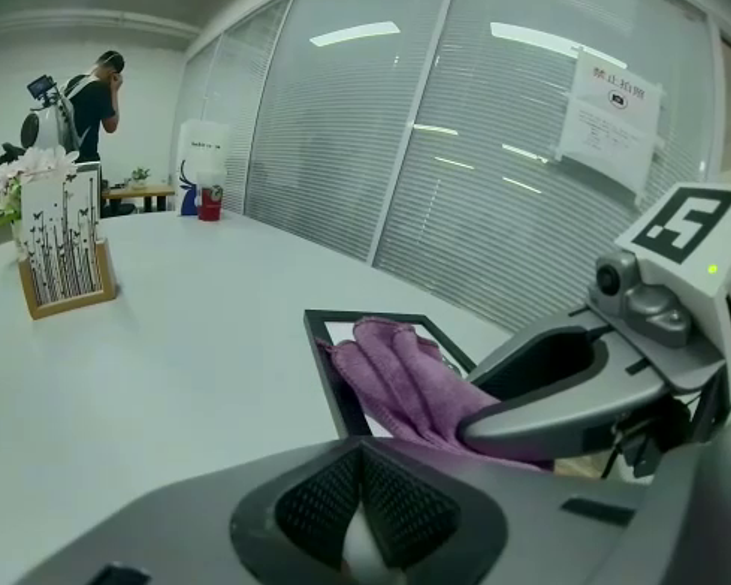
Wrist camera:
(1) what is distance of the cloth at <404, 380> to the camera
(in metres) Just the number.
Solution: 0.112
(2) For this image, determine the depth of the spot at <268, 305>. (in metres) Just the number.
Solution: 0.232
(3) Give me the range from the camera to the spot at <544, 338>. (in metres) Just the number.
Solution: 0.118
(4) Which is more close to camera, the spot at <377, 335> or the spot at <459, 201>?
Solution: spot at <377, 335>
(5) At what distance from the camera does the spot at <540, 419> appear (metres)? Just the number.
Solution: 0.076
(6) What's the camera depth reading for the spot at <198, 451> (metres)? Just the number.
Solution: 0.082
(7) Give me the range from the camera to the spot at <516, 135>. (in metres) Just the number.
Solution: 0.639
